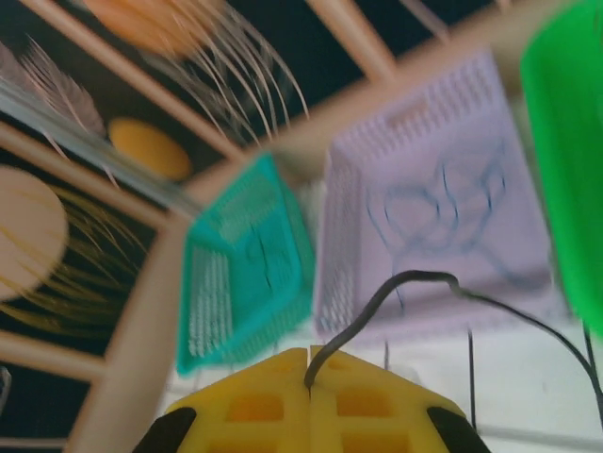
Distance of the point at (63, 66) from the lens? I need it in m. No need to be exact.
Roughly 0.64 m.
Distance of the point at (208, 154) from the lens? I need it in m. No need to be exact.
Roughly 0.78 m.
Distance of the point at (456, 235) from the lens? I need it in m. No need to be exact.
Roughly 0.45 m.
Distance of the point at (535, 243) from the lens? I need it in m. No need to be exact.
Roughly 0.38 m.
